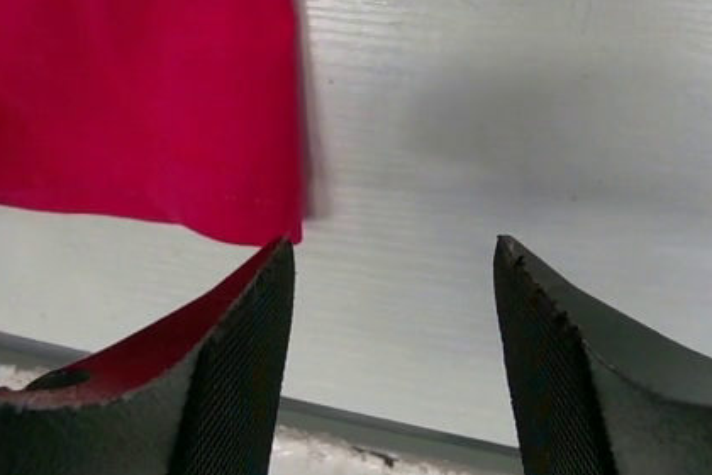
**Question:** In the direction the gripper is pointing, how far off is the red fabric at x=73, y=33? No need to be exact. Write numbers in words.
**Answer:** six centimetres

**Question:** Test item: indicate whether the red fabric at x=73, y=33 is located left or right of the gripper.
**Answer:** left

